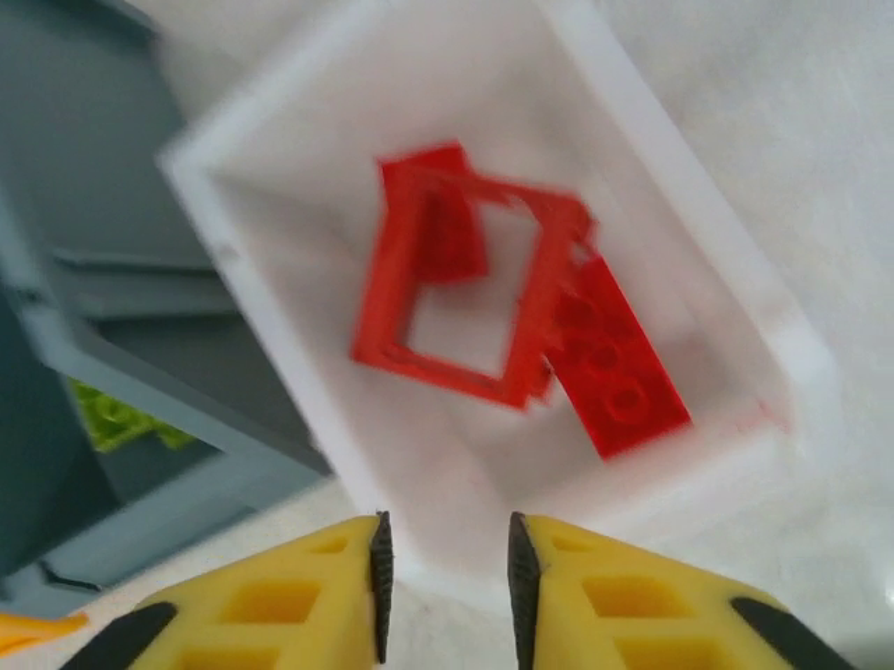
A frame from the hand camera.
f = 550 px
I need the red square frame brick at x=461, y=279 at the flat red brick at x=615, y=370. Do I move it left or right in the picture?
right
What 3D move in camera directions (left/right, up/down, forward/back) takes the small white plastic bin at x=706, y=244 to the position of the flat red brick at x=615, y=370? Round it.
0 cm to the left / 3 cm down / 6 cm forward
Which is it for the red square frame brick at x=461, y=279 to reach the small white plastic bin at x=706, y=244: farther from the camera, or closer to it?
closer
